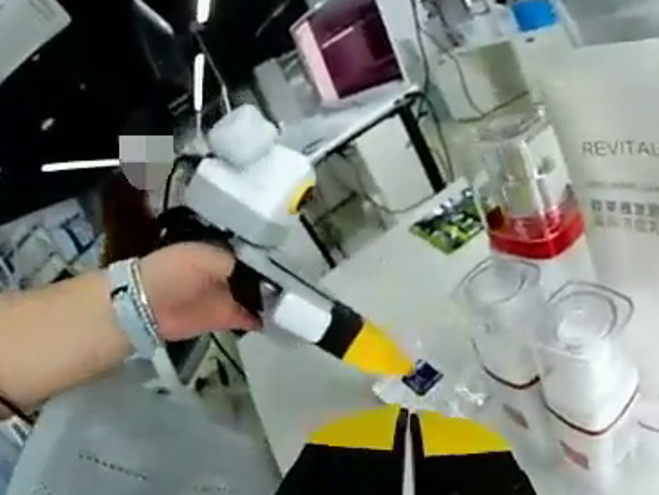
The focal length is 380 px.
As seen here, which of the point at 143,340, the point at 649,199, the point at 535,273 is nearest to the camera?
the point at 649,199

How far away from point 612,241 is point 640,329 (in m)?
0.034

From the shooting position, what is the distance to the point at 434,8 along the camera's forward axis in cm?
405.3

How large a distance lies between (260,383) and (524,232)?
1.031ft

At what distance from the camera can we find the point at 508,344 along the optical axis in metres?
0.121

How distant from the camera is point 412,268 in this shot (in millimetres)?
396

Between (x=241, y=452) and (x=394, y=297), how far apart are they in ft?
0.679

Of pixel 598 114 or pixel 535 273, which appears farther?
pixel 535 273

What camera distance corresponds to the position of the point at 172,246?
0.769ft

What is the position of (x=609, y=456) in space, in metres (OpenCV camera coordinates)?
(0.097, 0.080, 0.097)

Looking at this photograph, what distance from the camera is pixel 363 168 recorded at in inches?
77.30

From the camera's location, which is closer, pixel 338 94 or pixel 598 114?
pixel 598 114

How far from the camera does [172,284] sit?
0.761 feet

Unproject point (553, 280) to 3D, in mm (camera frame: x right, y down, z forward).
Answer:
(78, 13, 118)

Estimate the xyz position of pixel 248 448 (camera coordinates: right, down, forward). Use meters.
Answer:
(-0.073, 0.162, 0.277)

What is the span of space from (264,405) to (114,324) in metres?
0.163

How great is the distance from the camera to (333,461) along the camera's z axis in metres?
0.075

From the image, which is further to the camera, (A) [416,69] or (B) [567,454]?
(A) [416,69]

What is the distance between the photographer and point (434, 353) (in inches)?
10.96

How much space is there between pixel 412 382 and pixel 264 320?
112 millimetres

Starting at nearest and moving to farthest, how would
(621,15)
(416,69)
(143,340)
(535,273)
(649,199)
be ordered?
1. (649,199)
2. (535,273)
3. (143,340)
4. (416,69)
5. (621,15)

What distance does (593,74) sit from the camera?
0.072 metres

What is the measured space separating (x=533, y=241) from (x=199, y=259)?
0.187 metres
